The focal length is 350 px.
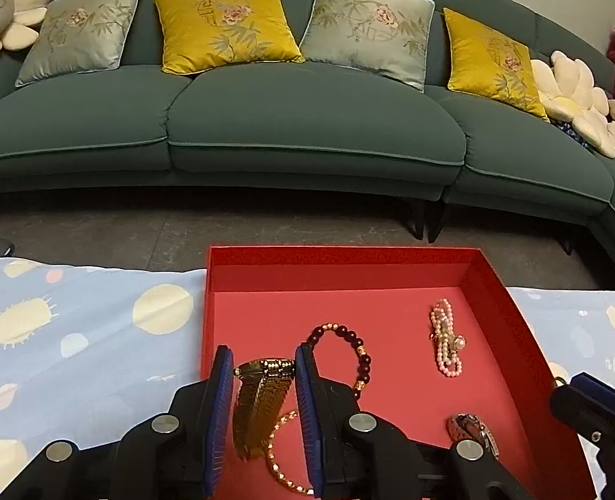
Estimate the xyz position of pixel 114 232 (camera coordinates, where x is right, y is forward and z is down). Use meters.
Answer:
(-0.543, 0.893, -0.056)

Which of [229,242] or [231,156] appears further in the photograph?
[229,242]

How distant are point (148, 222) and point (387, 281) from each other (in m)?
0.839

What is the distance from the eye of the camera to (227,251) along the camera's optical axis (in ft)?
0.832

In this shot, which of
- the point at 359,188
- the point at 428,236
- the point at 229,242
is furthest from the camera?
the point at 428,236

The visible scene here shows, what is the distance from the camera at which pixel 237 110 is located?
0.709m

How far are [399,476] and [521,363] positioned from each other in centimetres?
23.2

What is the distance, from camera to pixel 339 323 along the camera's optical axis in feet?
0.901

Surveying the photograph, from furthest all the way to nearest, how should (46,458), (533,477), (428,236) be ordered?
(428,236)
(533,477)
(46,458)

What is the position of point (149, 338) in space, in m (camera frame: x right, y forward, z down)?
(-0.116, 0.236, 0.065)

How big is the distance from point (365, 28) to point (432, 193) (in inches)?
22.01

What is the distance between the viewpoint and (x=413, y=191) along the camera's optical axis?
2.889 feet

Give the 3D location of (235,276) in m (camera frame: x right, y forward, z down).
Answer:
(-0.056, 0.270, 0.020)

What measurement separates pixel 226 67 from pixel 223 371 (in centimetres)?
96.7

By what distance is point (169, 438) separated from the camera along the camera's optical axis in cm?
6.9

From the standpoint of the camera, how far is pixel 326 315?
278mm

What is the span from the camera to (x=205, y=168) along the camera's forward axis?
0.754 metres

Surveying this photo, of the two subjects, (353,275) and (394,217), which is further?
(394,217)

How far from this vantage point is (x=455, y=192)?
2.916 ft

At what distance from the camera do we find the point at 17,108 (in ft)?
2.127

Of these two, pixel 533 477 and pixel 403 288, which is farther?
pixel 403 288

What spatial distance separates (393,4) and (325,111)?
1.965 ft

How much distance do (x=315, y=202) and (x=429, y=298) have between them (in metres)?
0.826
